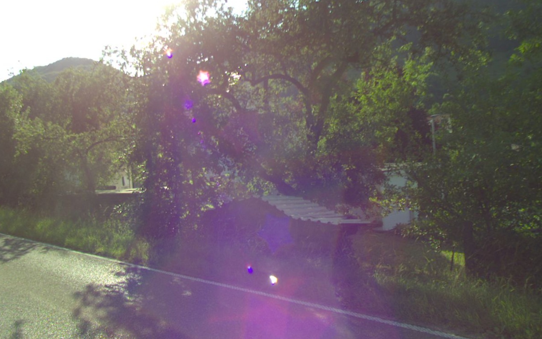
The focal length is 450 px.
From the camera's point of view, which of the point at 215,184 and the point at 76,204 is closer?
the point at 215,184

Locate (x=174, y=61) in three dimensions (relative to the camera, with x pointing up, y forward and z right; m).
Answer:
(2.21, 9.33, -2.04)

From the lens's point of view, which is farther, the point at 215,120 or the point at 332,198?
the point at 332,198

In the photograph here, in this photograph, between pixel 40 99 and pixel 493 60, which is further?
pixel 40 99

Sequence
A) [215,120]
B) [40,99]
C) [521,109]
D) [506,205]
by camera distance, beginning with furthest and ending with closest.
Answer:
[40,99]
[215,120]
[506,205]
[521,109]

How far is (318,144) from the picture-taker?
12381 mm

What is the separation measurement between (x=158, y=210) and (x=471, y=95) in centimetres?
656

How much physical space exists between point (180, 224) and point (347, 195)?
3.92m

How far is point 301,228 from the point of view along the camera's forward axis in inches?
345

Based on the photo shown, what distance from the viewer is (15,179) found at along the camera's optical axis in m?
16.4

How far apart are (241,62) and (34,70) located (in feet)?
58.0

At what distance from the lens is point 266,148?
9300 mm

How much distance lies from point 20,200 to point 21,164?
5.32 feet

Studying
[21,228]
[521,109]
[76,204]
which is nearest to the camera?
[521,109]

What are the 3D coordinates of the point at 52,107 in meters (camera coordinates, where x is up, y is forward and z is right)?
(3.08, 21.91, -11.22)

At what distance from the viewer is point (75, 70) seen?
69.2 ft

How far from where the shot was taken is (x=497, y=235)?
21.9ft

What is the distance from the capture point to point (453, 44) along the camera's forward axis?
8.93 metres

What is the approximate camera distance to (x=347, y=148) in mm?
11685

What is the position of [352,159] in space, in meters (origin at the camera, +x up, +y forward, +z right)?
(0.24, 11.34, 1.92)

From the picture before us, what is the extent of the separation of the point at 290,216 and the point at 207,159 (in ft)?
6.75

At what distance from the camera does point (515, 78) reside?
7213mm

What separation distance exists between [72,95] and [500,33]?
2007cm
